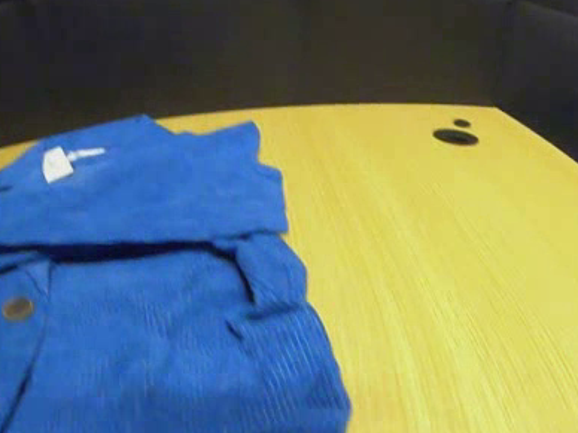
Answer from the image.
<question>Would the surface at (464, 363) be more than 0.1m from the camera in this shot? Yes or no?</question>
<answer>Yes</answer>
<question>I need to know: is the table at pixel (528, 374) over 0.1m from the camera? Yes or no?</question>
<answer>Yes</answer>
<question>Identify whichever of the surface at (347, 215) and the surface at (304, 357) lies farther from the camera.</question>
<answer>The surface at (347, 215)</answer>
<question>The surface at (495, 177) and the surface at (170, 350): which of them is farther from the lens?</question>
<answer>The surface at (495, 177)</answer>
<question>Report the depth value at the surface at (233, 237). I need it in m.</question>
<answer>0.333m</answer>
<question>Estimate the distance between the camera and the surface at (483, 277). I need it in m.</question>
<answer>0.307m</answer>
